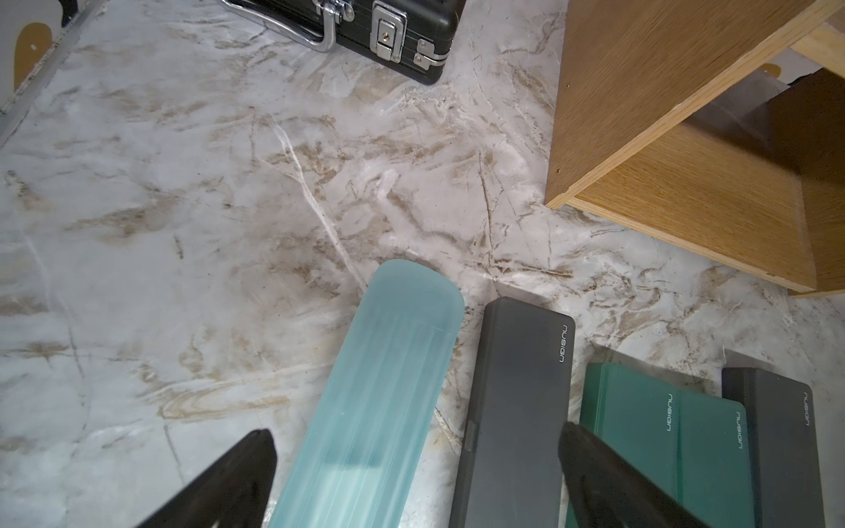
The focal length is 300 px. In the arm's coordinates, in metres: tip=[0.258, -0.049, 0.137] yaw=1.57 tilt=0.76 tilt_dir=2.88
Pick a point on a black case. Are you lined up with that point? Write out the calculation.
Black case: at (511, 410)
Spot straight below the gripper: (377, 396)
Gap right in the picture ≈ 0.094 m
Gap up in the picture ≈ -0.010 m
Picture right, in the arm's axes = (cos(yaw), sin(yaw)) = (cos(1.57), sin(1.57)) = (0.001, 1.000)
Picture up, in the arm's axes = (-sin(yaw), cos(yaw)) = (-1.000, 0.001)
Move = gap right · picture right + gap up · picture up = 0.094 · (0.001, 1.000) + (-0.010) · (-1.000, 0.001) = (0.010, 0.094) m
New position = tip + move = (0.258, -0.049) + (0.010, 0.094) = (0.268, 0.045) m
Distance to move = √(0.010² + 0.094²) = 0.095 m
Lined up (within 0.02 m)? 0.095 ≥ 0.02, so no
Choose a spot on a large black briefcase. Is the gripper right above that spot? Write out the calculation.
Large black briefcase: at (388, 28)
Spot straight below the gripper: (377, 396)
Gap right in the picture ≈ -0.005 m (as if seen from straight overhead; perspective puts the point's pixel right of the landing spot)
Gap up in the picture ≈ 0.259 m
Picture right, in the arm's axes = (cos(yaw), sin(yaw)) = (cos(1.57), sin(1.57)) = (0.001, 1.000)
Picture up, in the arm's axes = (-sin(yaw), cos(yaw)) = (-1.000, 0.001)
Move = gap right · picture right + gap up · picture up = -0.005 · (0.001, 1.000) + 0.259 · (-1.000, 0.001) = (-0.259, -0.005) m
New position = tip + move = (0.258, -0.049) + (-0.259, -0.005) = (-0.001, -0.054) m
Distance to move = √((-0.259)² + (-0.005)²) = 0.259 m
Lined up (within 0.02 m)? 0.259 ≥ 0.02, so no
